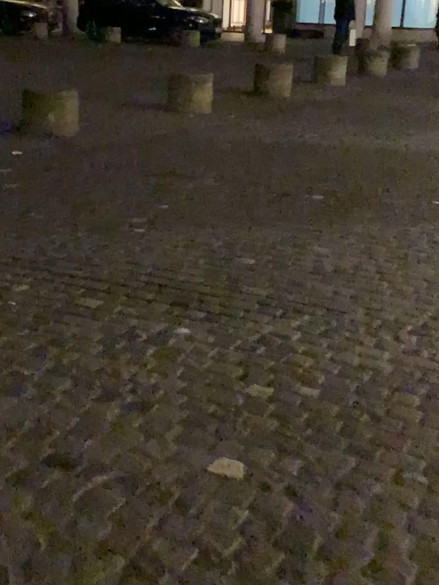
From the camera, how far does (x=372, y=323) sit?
3.53 meters

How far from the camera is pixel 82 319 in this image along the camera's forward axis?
11.2 ft

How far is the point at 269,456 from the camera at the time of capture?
97.8 inches

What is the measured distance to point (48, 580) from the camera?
1918 mm

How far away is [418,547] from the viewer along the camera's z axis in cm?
209

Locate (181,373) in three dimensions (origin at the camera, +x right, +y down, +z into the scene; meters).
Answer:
(-0.13, 0.27, 2.99)

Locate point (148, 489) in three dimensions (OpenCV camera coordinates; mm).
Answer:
(-184, 511, 2289)

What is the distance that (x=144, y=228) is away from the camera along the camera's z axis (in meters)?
4.71

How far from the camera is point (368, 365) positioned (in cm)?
314

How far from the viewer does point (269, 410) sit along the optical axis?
276 cm

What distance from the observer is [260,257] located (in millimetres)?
4313

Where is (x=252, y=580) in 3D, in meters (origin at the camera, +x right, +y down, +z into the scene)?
(0.07, 0.63, 1.95)
